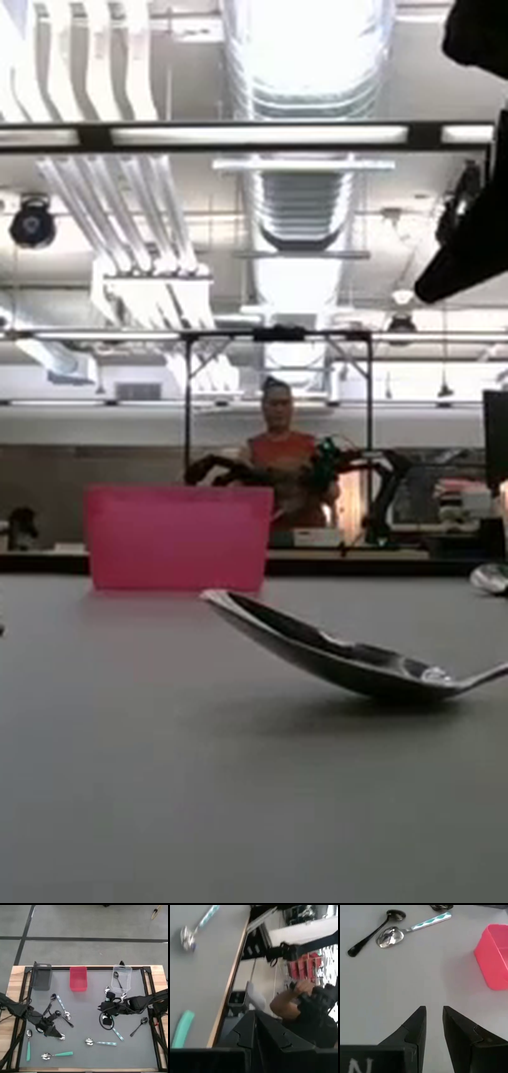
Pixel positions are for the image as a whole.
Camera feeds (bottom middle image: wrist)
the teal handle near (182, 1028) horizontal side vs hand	left
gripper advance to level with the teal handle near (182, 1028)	11 centimetres
